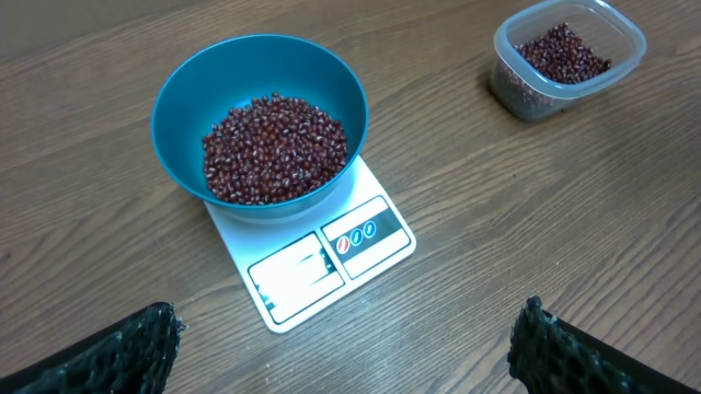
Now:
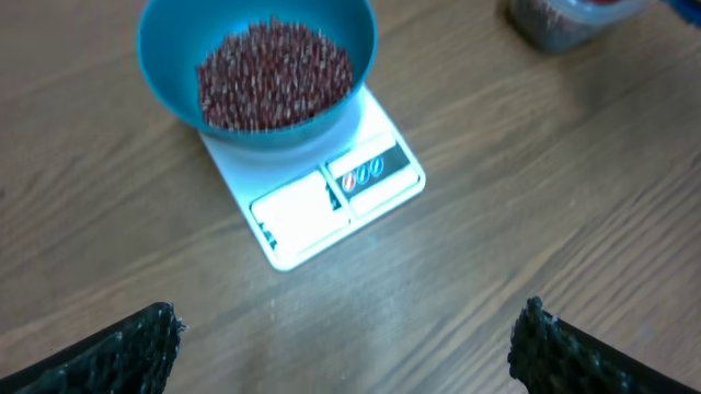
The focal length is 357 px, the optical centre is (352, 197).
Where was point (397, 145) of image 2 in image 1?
[388, 208]
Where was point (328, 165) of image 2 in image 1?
[323, 229]
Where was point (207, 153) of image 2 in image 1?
[209, 217]
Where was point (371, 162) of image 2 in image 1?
[364, 225]
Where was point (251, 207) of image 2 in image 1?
[249, 270]
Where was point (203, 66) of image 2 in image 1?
[208, 136]
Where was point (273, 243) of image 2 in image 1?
[269, 305]
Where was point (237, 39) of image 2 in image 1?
[240, 112]
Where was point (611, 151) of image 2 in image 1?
[591, 212]
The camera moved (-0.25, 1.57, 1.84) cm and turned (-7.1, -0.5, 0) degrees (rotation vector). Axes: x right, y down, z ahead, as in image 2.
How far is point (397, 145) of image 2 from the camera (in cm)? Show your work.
Match in image 1: (388, 208)
Lens distortion: small
Corrected for the turn = (388, 208) rotated by (7.1, 0.5, 0) degrees = (391, 164)
Shift in y = 164 − 145 = 19 px
Pixels from centre = 164 − 197 = -33 px
Depth = (focal length × move down − pixels from centre × move ahead) / shift = (357 × 1.57 − (-33) × 1.84) / 19 = (560.49 − (-60.72)) / 19 = 621.21 / 19 = 32.7 cm
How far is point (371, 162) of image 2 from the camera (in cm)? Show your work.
Match in image 1: (364, 225)
Lens distortion: small
Corrected for the turn = (364, 225) rotated by (7.1, 0.5, 0) degrees = (367, 181)
Shift in y = 181 − 162 = 19 px
Pixels from centre = 181 − 197 = -16 px
Depth = (focal length × move down − pixels from centre × move ahead) / shift = (357 × 1.57 − (-16) × 1.84) / 19 = (560.49 − (-29.44)) / 19 = 589.93 / 19 = 31.0 cm
